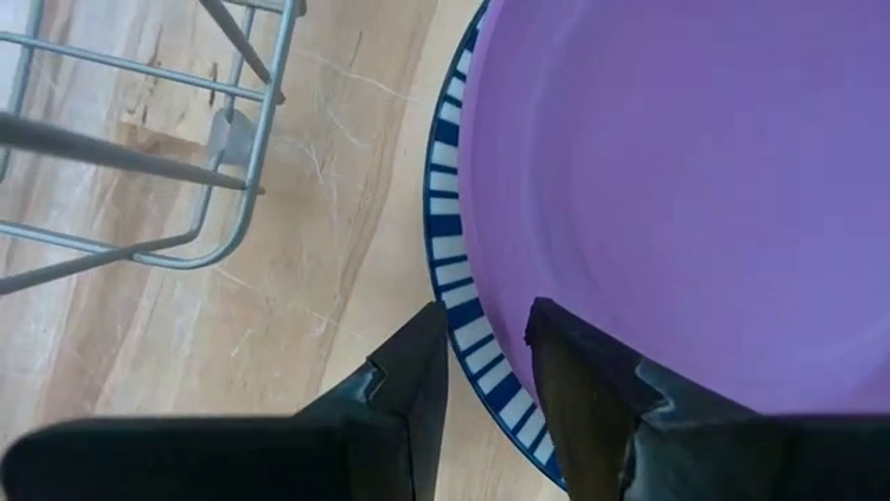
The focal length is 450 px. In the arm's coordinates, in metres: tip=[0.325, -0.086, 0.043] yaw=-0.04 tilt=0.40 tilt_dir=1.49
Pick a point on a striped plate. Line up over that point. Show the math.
Striped plate: at (505, 397)
Going straight down, the gripper lands at: (480, 320)
Gap right in the picture: about 0.008 m
Gap up in the picture: about -0.024 m
Picture right, in the arm's axes = (cos(yaw), sin(yaw)) = (cos(-0.04), sin(-0.04)) = (0.999, -0.040)
Picture up, in the arm's axes = (-sin(yaw), cos(yaw)) = (0.040, 0.999)
Move = gap right * picture right + gap up * picture up = 0.008 * (0.999, -0.040) + (-0.024) * (0.040, 0.999) = (0.007, -0.024) m
Goal = tip + move = (0.325, -0.086) + (0.007, -0.024) = (0.332, -0.110) m
Distance to move = sqrt(0.007^2 + (-0.024)^2) = 0.025 m
Lined up already (within 0.02 m)? 0.025 >= 0.02, so no
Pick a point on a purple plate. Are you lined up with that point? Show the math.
Purple plate: at (675, 174)
Going straight down, the gripper lands at: (480, 320)
Gap right in the picture: about 0.065 m
Gap up in the picture: about 0.046 m
Picture right, in the arm's axes = (cos(yaw), sin(yaw)) = (cos(-0.04), sin(-0.04)) = (0.999, -0.040)
Picture up, in the arm's axes = (-sin(yaw), cos(yaw)) = (0.040, 0.999)
Move = gap right * picture right + gap up * picture up = 0.065 * (0.999, -0.040) + 0.046 * (0.040, 0.999) = (0.067, 0.043) m
Goal = tip + move = (0.325, -0.086) + (0.067, 0.043) = (0.392, -0.043) m
Distance to move = sqrt(0.067^2 + 0.043^2) = 0.080 m
Lined up (within 0.02 m)? 0.080 >= 0.02, so no
